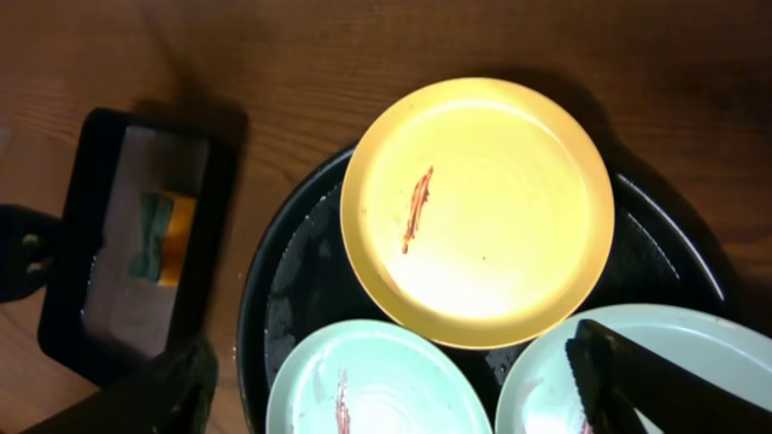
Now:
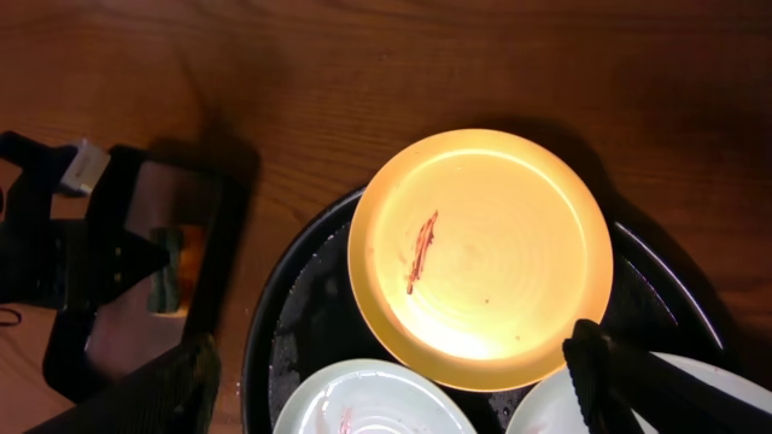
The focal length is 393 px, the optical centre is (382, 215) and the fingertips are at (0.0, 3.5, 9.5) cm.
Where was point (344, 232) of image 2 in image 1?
[336, 192]
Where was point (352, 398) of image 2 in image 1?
[348, 359]
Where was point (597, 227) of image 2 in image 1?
[599, 179]
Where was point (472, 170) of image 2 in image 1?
[468, 123]
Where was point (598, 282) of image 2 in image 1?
[599, 237]
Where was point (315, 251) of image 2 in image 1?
[307, 213]
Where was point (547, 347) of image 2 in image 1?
[545, 304]
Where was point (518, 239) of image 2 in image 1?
[516, 194]
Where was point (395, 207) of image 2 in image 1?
[388, 165]
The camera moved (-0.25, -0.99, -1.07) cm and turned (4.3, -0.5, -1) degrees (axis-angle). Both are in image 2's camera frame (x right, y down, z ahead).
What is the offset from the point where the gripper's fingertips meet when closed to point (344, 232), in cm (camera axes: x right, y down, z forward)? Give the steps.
In image 1: (336, 192)
Lens distortion: small
With the camera's turn undone = (336, 192) rotated by (-4.3, 0.5, 1) degrees = (340, 221)
Shift in y = 221 - 232 = -11 px
Pixels from centre = 221 - 215 = 6 px
Depth = (focal length * move down - pixels from centre * move ahead) / shift = (393 * (-0.99) - 6 * (-1.07)) / (-11) = (-389.07 - (-6.42)) / (-11) = -382.65 / (-11) = 34.8 cm
Right of the camera = (x - centre x) * depth / focal length = (344 - 382) * 34.8 / 393 = -3.4 cm
Down from the camera = (y - centre y) * depth / focal length = (232 - 215) * 34.8 / 393 = 1.5 cm
From the fingertips = (right, down, depth) - fingertips = (-3.4, 1.5, 34.8) - (0.0, 3.5, 9.5) = (-3.4, -2.0, 25.3) cm
Would the fingertips close on that exact spot? no
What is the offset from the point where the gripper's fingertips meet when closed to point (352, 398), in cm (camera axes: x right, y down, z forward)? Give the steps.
In image 1: (348, 359)
Lens distortion: small
With the camera's turn undone = (348, 359) rotated by (-4.3, 0.5, 1) degrees = (348, 393)
Shift in y = 393 - 398 = -5 px, too small to triangulate
Depth by eye: about 31.8 cm
Right of the camera = (x - centre x) * depth / focal length = (352 - 382) * 31.8 / 393 = -2.4 cm
Down from the camera = (y - centre y) * depth / focal length = (398 - 215) * 31.8 / 393 = 14.8 cm
From the fingertips = (right, down, depth) - fingertips = (-2.4, 14.8, 31.8) - (0.0, 3.5, 9.5) = (-2.4, 11.3, 22.3) cm
Would the fingertips close on that exact spot? no
